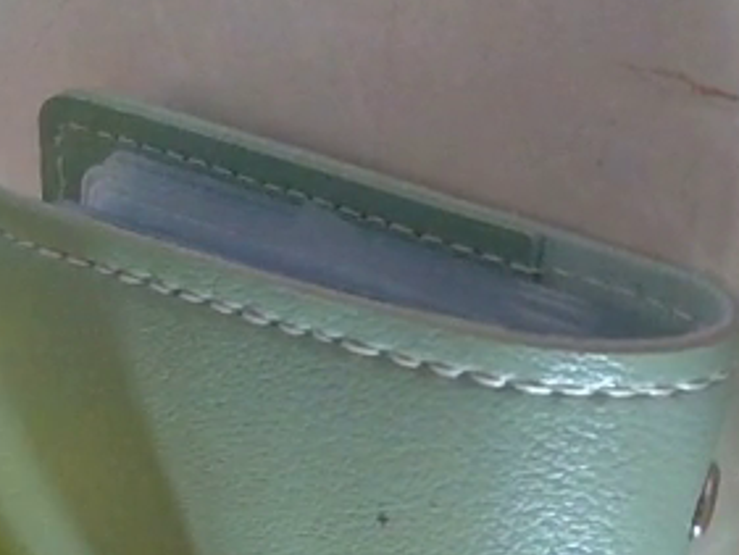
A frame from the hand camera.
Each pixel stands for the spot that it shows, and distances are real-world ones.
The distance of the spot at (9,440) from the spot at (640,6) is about 6.7 cm.
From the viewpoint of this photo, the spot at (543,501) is 7.2 cm away.
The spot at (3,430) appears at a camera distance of 9.8 cm.
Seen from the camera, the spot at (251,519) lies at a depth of 8.3 cm.
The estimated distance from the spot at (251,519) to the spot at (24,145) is 7.0 cm.
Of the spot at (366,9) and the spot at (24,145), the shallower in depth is the spot at (366,9).
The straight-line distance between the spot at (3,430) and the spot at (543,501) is 5.2 cm.
